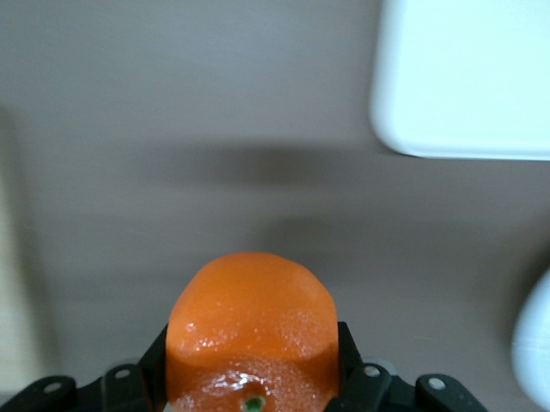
distance camera the orange at (251,325)
Answer in meters. Digits only.
0.116

If I'm looking through this camera, how far away is the spot at pixel (498,232), in meters? Digits only.
0.283

Which one is closer to the lens, the spot at pixel (110,144) or the spot at pixel (450,332), in this image?
spot at pixel (110,144)

does the camera sit more than 0.7 meters from the spot at pixel (383,343)
(Y/N)
N

Say whether the spot at pixel (516,235) is located less than 0.2 meters from the camera that shot this. (Y/N)
N

Which one is more in the foreground, the spot at pixel (459,51) or the spot at pixel (469,327)?
spot at pixel (459,51)

